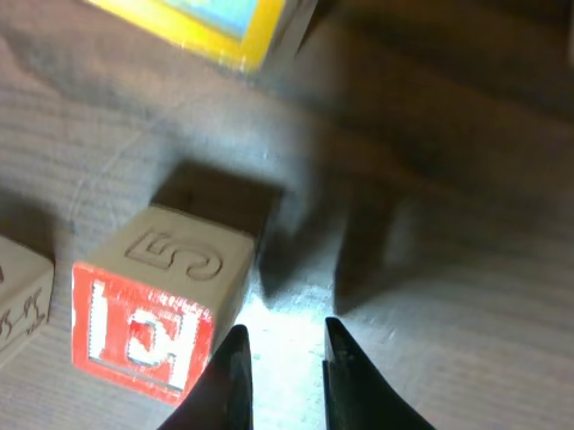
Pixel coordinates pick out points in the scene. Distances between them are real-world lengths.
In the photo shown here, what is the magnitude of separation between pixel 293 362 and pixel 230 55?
0.089 meters

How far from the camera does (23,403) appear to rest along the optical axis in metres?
0.146

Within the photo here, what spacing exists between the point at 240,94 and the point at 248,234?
0.034m

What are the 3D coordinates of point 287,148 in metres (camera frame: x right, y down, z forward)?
(0.000, -0.015, 0.088)

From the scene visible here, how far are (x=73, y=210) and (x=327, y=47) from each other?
8.0 cm

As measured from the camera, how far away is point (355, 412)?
61 mm

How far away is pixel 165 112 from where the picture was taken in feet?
0.294

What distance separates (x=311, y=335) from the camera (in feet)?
0.355

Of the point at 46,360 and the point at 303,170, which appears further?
the point at 46,360

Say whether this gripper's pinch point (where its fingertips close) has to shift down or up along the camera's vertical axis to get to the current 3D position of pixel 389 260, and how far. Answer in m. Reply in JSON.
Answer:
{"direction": "up", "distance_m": 0.023}

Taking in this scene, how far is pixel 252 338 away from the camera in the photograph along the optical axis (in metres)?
0.113

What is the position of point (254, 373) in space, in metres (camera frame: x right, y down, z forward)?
(-0.010, 0.048, 0.118)

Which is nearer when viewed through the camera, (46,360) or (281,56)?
(281,56)

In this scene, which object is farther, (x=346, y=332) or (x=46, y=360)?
(x=46, y=360)

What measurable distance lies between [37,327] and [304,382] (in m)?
0.085

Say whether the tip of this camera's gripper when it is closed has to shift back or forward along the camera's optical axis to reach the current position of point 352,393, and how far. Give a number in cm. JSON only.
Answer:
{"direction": "back", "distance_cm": 3.2}

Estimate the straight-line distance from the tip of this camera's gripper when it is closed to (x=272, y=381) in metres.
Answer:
0.028

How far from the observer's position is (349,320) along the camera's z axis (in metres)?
0.104

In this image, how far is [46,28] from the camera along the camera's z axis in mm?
86

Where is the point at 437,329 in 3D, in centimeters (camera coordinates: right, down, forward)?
(3.8, 2.9, 10.0)

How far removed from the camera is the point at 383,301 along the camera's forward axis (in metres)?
0.100

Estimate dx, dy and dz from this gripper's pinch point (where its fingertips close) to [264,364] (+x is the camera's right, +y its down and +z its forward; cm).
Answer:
(-0.4, 1.0, 2.1)

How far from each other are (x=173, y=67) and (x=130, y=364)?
0.214 feet

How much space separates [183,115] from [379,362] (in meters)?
0.083

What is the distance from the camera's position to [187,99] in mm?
88
